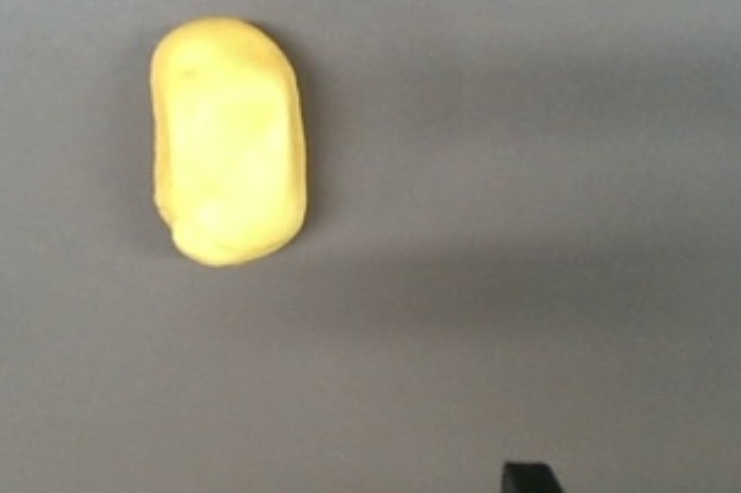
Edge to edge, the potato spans 5.4 cm.
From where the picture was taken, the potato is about 33.1 cm away.
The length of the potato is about 8.9 cm.
